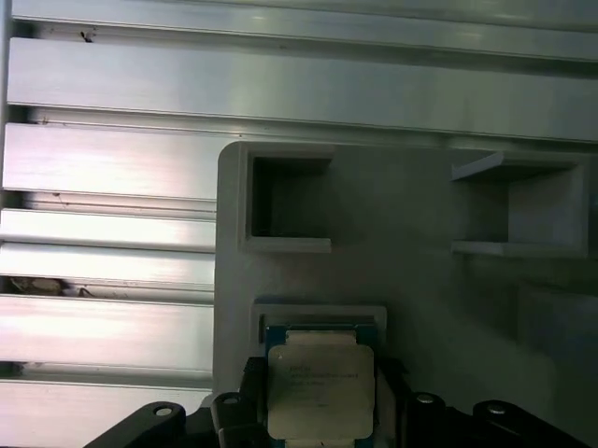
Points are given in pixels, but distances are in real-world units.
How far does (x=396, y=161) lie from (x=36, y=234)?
0.559ft

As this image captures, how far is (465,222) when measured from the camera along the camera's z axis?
16.9 cm

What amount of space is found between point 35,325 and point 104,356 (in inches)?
1.39

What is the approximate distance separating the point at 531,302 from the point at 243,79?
0.549 feet

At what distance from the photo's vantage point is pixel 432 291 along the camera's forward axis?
0.169 metres

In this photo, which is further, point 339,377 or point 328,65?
point 328,65

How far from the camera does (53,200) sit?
0.172 metres

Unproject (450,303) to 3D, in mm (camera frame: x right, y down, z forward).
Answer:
(71, 34, 170)

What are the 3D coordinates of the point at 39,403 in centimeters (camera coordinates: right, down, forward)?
(-12.0, 8.2, 17.1)

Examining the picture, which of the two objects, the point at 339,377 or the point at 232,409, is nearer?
the point at 232,409

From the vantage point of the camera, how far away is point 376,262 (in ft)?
0.552

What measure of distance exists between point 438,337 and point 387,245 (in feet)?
0.160

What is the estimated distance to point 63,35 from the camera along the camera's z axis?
173 millimetres

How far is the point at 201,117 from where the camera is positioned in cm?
17.2

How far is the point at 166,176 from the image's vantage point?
17.2 centimetres

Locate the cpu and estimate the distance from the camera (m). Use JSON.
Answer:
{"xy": [320, 390], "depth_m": 0.146}

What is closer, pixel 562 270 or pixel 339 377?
pixel 339 377

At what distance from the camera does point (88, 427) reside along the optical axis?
0.564ft
